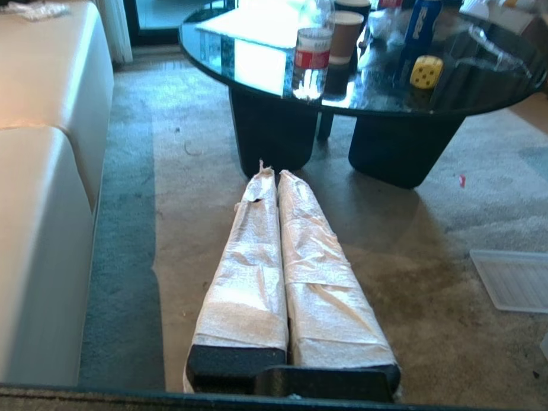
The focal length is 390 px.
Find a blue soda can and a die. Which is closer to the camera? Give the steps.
Blue soda can: at (419, 37), depth ~ 95.0 cm
Die: at (429, 65), depth ~ 77.0 cm
Compare the depths: 77.0 < 95.0
Closer: die
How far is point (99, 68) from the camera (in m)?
1.103
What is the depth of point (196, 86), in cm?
177.8
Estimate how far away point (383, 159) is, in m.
1.221
